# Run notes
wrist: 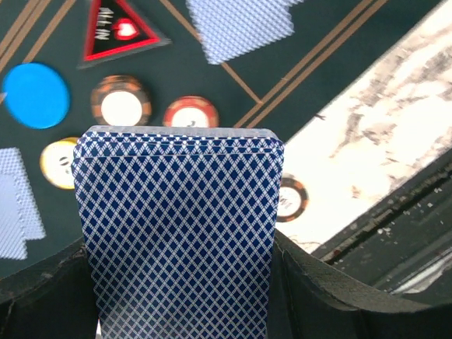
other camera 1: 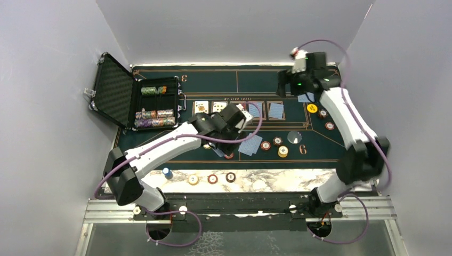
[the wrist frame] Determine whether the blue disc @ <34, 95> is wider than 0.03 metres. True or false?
True

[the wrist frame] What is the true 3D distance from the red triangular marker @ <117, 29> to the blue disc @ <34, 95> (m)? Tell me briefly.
Estimated: 0.084 metres.

